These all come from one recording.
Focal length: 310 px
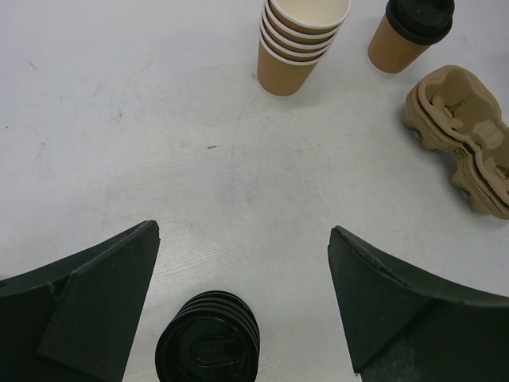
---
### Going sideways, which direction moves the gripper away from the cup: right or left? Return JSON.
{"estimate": "left"}

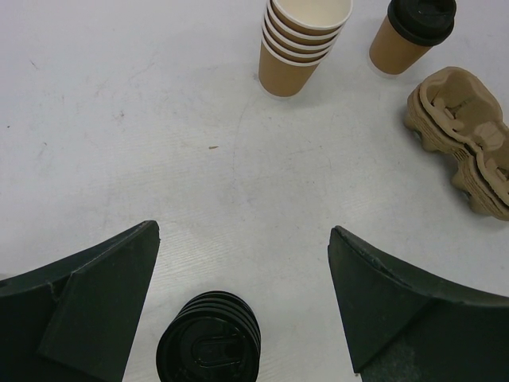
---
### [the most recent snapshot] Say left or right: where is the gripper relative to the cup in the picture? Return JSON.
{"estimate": "left"}

